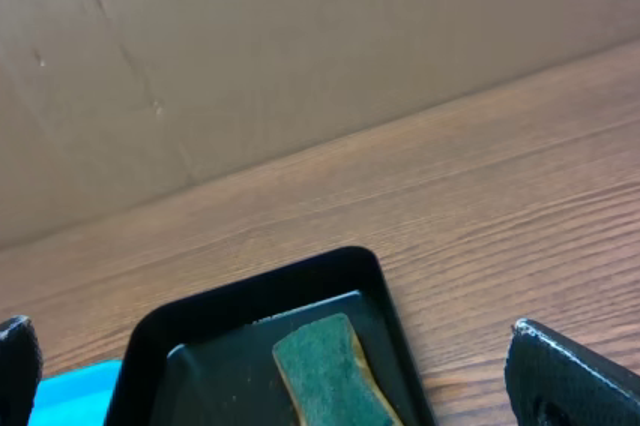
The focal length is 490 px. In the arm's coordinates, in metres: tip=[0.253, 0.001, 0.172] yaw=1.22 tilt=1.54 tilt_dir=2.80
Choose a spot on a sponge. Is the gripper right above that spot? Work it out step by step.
Sponge: at (343, 408)
Where the gripper would land: below the image
Gap right in the image ~ -0.019 m
Gap up in the image ~ 0.101 m
Image right, in the arm's axes = (cos(yaw), sin(yaw)) = (cos(1.22), sin(1.22)) = (0.344, 0.939)
Image up, in the arm's axes = (-sin(yaw), cos(yaw)) = (-0.939, 0.344)
Move = gap right * image right + gap up * image up = -0.019 * (0.344, 0.939) + 0.101 * (-0.939, 0.344) = (-0.101, 0.017) m
Target = tip + move = (0.253, 0.001) + (-0.101, 0.017) = (0.152, 0.018) m
Length of the move = sqrt((-0.101)**2 + 0.017**2) = 0.102 m
Lined up (within 0.02 m)? 0.102 >= 0.02, so no
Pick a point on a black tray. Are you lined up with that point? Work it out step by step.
Black tray: at (200, 387)
Where the gripper would land: below the image
Gap right in the image ~ -0.123 m
Gap up in the image ~ 0.164 m
Image right, in the arm's axes = (cos(yaw), sin(yaw)) = (cos(1.22), sin(1.22)) = (0.344, 0.939)
Image up, in the arm's axes = (-sin(yaw), cos(yaw)) = (-0.939, 0.344)
Move = gap right * image right + gap up * image up = -0.123 * (0.344, 0.939) + 0.164 * (-0.939, 0.344) = (-0.196, -0.059) m
Target = tip + move = (0.253, 0.001) + (-0.196, -0.059) = (0.057, -0.058) m
Length of the move = sqrt((-0.196)**2 + (-0.059)**2) = 0.205 m
Lined up (within 0.02 m)? 0.205 >= 0.02, so no
